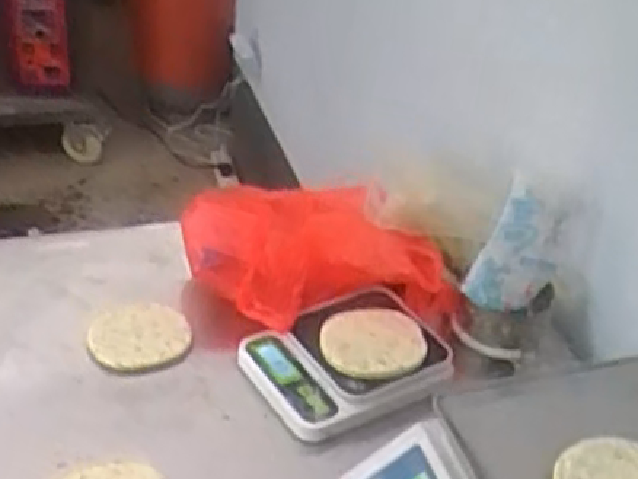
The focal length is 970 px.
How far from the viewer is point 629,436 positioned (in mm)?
843

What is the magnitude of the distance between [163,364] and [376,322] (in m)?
0.234

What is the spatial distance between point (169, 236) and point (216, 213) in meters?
0.103

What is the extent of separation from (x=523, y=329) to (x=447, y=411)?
0.209 meters

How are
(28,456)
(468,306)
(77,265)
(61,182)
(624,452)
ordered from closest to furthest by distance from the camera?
1. (624,452)
2. (28,456)
3. (468,306)
4. (77,265)
5. (61,182)

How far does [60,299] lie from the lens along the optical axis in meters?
1.122

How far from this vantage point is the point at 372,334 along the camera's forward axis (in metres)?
1.054

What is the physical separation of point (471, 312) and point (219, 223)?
30.6 centimetres

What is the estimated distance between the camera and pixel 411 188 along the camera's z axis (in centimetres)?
116.6

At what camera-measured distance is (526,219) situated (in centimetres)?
99.4

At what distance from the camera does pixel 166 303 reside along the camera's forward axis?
3.716 feet

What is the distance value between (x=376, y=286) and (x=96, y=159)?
1999 millimetres

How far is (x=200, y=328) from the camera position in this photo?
1124 millimetres

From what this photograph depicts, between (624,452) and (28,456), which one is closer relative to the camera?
(624,452)

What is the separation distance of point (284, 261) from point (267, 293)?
5.8 centimetres

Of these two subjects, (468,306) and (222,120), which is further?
(222,120)

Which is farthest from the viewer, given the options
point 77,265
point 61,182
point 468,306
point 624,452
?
point 61,182

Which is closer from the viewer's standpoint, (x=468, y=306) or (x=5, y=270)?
(x=468, y=306)

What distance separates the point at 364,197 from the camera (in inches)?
46.23

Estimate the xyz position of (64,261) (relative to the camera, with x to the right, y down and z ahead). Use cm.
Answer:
(-30.9, 2.6, 117.1)

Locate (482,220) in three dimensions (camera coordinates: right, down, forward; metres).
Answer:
(0.186, -0.021, 1.115)

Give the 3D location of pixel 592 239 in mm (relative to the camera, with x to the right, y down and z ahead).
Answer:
(305, 0, 1100)

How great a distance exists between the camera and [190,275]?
1143 mm
